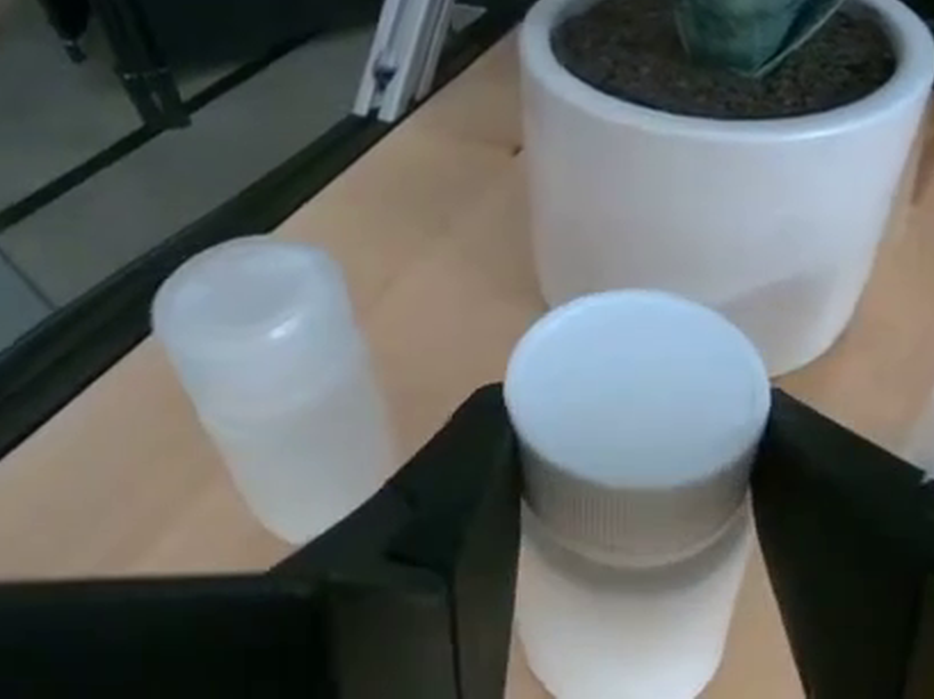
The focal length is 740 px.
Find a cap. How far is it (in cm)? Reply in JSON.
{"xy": [635, 371], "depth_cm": 9.6}
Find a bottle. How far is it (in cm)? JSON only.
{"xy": [254, 325], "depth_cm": 12.3}
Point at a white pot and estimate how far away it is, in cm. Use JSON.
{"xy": [727, 211], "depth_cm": 14.9}
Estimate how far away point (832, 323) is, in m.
0.184
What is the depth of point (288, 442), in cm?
13.6
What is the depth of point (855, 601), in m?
0.071
